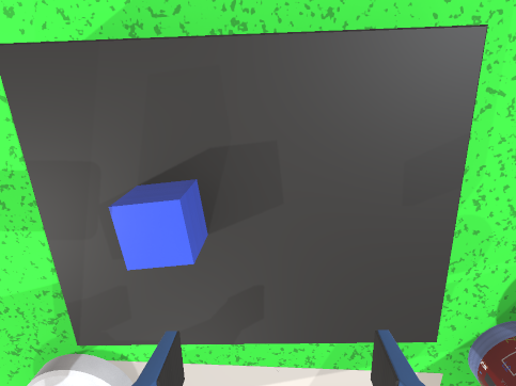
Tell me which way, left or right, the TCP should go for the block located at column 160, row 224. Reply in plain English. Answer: The block located at column 160, row 224 is positioned to the gripper's left.
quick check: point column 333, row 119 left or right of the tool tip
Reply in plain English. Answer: To center on point column 333, row 119, the arm must translate right.
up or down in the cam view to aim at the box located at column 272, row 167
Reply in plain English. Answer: As shown by the wrist cam, the gripper reaches the box located at column 272, row 167 in aim by moving up.
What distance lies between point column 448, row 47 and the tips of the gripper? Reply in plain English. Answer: Measured from the fingertips, point column 448, row 47 is 5.7 inches away.
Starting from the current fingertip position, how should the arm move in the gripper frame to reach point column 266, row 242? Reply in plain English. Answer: My fingers reach point column 266, row 242 once I move 0.2 inches left, 0.5 inches up and 2.8 inches forward.
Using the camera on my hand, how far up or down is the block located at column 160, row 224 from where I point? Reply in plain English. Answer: Seen from the wrist camera, the block located at column 160, row 224 sits off the gripper axis vertically, at 1.4 inches up.
